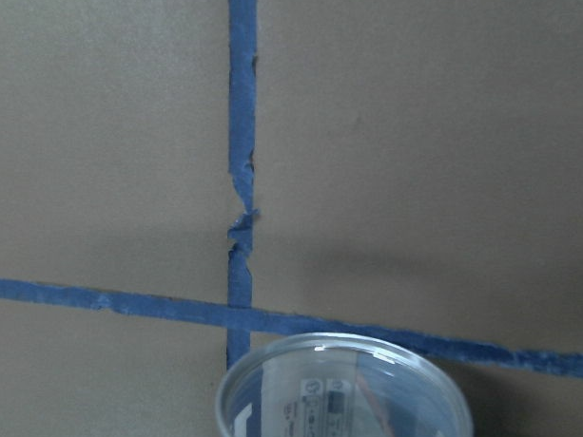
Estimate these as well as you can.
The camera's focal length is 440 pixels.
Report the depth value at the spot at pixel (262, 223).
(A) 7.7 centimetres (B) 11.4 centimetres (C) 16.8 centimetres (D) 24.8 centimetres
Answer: C
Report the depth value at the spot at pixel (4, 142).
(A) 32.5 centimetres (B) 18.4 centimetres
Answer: B
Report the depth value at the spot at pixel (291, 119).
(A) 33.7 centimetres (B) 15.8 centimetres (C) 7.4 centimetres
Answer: B
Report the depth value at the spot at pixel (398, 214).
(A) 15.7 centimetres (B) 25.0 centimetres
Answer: A
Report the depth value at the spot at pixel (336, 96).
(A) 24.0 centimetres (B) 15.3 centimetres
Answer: B
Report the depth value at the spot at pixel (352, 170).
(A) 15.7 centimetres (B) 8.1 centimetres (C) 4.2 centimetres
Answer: A
